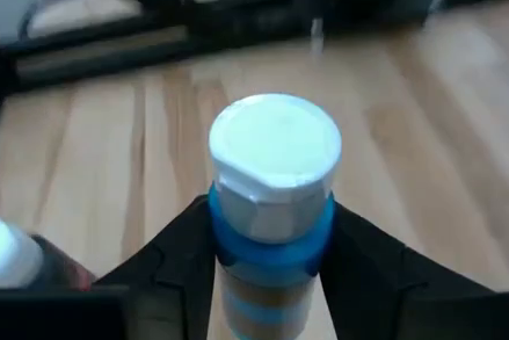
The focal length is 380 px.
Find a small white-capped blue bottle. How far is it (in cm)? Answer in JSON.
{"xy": [275, 137], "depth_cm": 8.1}
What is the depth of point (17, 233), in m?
0.17
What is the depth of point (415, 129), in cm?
28.5
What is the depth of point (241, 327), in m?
0.11
